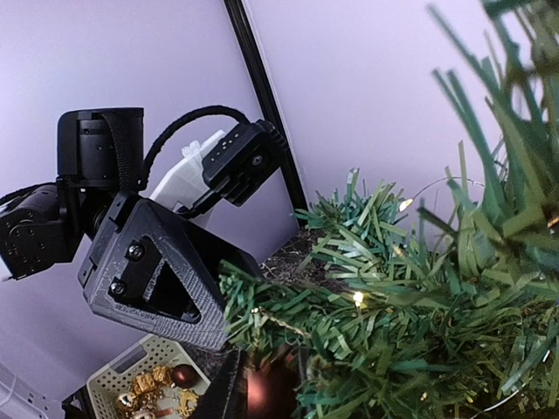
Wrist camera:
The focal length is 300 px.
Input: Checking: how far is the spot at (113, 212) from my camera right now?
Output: 155 mm
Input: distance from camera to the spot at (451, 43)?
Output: 367 mm
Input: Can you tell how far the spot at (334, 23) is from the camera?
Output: 495 mm
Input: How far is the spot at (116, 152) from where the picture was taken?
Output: 193 mm
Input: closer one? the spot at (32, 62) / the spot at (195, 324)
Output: the spot at (195, 324)
